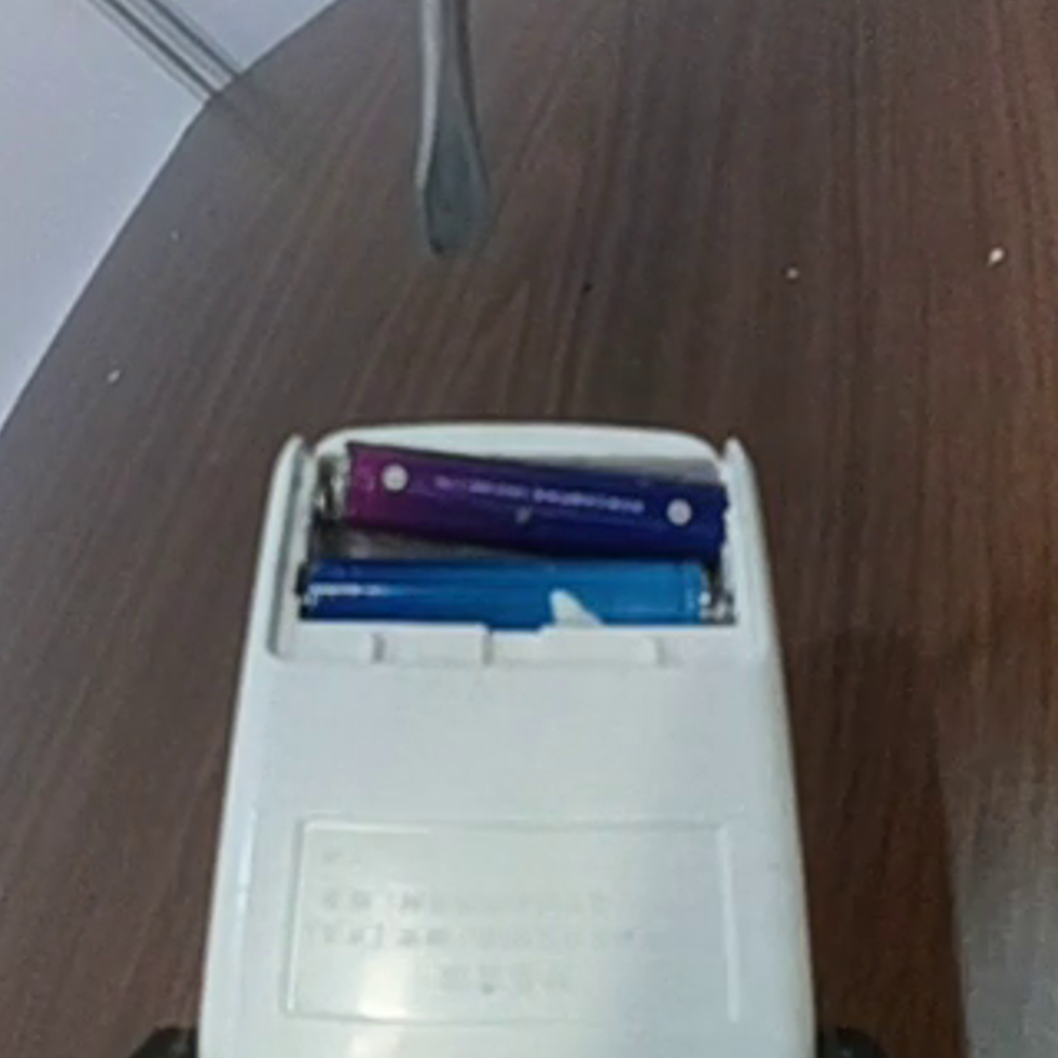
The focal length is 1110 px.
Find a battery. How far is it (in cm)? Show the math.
Position in the image: (517, 596)
Edge pixels: (302, 595), (705, 595)
Apparent size = 705 - 302 = 403 px
Real size ~ 4.2 cm
Depth = focal length * real size / apparent size = 1110 * 4.2 / 403 = 11.6 cm
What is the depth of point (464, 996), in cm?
8.7
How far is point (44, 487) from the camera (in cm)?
45.4
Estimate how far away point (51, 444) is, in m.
0.486
